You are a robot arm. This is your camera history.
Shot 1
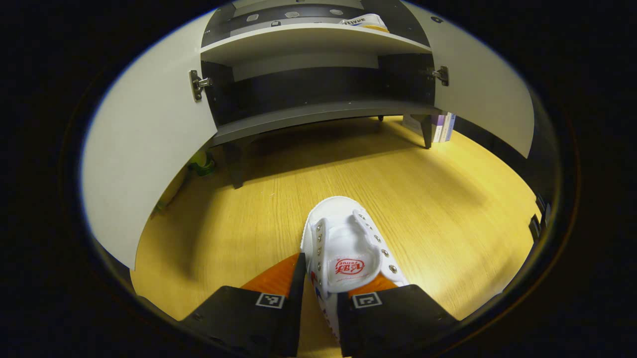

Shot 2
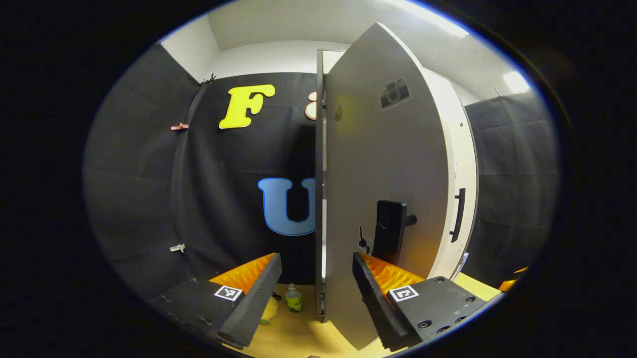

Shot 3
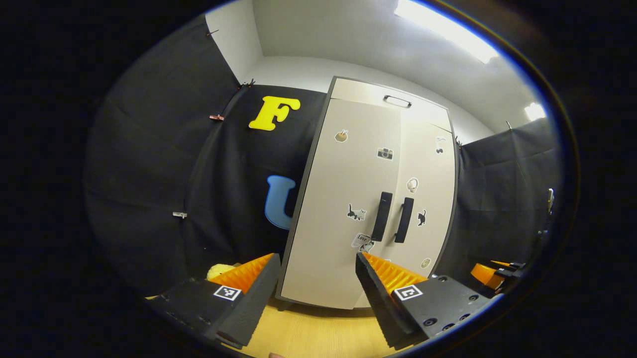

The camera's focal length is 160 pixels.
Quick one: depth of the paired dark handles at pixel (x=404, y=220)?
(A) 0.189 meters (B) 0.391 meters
(B)
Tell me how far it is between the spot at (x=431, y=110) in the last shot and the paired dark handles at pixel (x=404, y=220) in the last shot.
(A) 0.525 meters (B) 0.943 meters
(A)
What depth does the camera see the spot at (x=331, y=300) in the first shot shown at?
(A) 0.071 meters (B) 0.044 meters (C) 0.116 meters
(A)
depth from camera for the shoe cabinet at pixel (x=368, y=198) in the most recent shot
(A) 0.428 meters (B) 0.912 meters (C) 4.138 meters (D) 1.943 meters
(A)
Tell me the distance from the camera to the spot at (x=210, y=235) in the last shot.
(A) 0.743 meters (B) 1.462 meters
(A)
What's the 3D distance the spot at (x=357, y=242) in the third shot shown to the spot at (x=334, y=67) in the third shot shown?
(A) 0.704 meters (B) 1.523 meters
(B)
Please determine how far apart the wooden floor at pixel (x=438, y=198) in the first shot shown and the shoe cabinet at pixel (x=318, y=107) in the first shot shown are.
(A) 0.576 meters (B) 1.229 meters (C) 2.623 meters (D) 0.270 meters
(D)
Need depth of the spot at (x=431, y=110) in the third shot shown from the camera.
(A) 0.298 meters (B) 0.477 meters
(B)
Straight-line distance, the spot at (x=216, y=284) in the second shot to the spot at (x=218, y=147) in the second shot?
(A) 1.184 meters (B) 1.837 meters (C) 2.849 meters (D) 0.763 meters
(D)
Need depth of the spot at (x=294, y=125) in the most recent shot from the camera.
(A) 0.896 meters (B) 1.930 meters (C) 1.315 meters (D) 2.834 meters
(A)
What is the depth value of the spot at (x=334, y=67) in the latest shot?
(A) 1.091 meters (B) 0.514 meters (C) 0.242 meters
(A)
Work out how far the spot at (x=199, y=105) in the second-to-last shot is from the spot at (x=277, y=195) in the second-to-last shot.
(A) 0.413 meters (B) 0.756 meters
(B)
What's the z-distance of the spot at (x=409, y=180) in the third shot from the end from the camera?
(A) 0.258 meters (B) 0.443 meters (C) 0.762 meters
(A)
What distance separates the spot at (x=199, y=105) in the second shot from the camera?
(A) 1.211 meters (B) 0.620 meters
(B)
